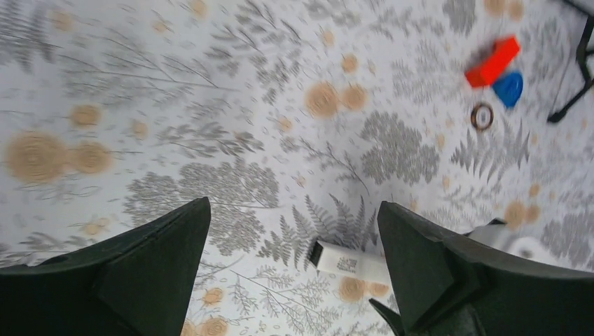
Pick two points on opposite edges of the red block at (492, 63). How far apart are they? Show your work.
Real size ≈ 8.0 cm
Endpoints: (471, 86), (515, 39)
Size in the image = √((515 − 471)² + (86 − 39)²) = 64 px
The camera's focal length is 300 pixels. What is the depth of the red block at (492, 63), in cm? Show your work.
Depth = focal length × real size / size in the image = 300 × 8.0 / 64 = 37.5 cm
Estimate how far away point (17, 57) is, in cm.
25.1
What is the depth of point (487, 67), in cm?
38.3
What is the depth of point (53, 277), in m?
0.06
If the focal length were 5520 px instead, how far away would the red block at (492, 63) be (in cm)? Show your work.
Depth = focal length × real size / size in the image = 5520 × 8.0 / 64 = 690.0 cm
